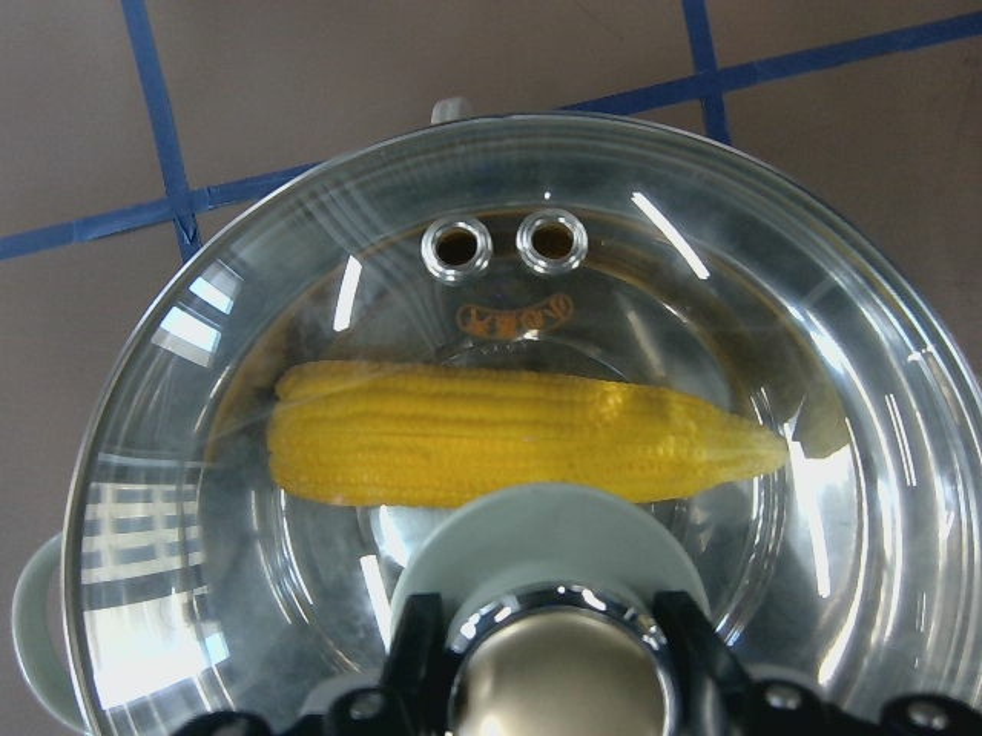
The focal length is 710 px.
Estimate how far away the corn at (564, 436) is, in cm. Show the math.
Actual span ~ 17.4 cm
Opposite edges: (269, 432), (780, 440)
Apparent span = sqrt((780 - 269)**2 + (440 - 432)**2) = 511 px
Distance from the camera = focal length * actual span / apparent span = 710 * 17.4 / 511 = 24.2 cm
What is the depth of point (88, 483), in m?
0.191
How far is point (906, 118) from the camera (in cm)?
31.5
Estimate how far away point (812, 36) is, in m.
0.312
